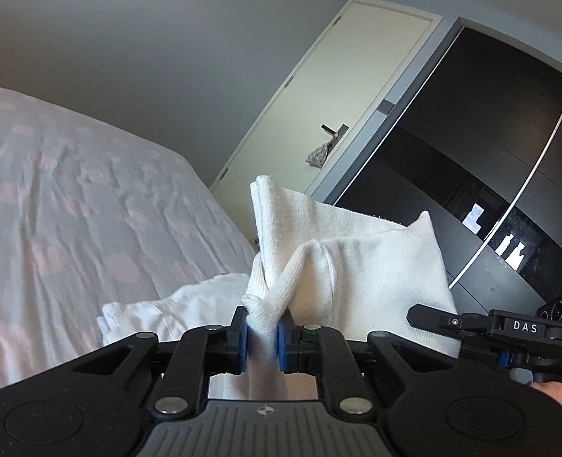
- Camera-to-white knit garment located at [368, 261] range (metres)?
- Looks like 0.23 meters.
- How far from the camera would you say the bed located at [31, 209] is (metres)?
- 0.44 meters.
- Range to the spot at pixel [376, 30] (metres)?
- The camera is 1.93 meters from the spot at pixel [376, 30].
- How far from the camera would you say the spot at pixel [432, 183] is (metres)?
- That's 1.63 meters.
